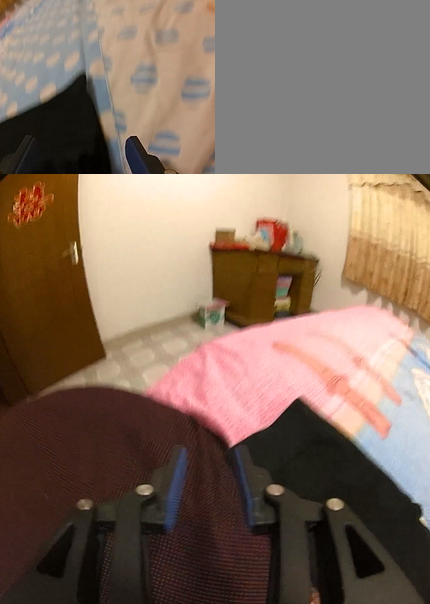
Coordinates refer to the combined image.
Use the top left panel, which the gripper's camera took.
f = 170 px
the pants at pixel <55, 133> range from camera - 7.4 inches
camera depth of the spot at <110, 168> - 6.0 inches
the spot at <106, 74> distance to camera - 8.2 inches
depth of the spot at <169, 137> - 5.7 inches
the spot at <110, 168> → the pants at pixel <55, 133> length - 3.0 inches
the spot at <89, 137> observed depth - 6.4 inches
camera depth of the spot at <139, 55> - 7.8 inches
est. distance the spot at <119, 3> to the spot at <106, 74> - 6.6 inches
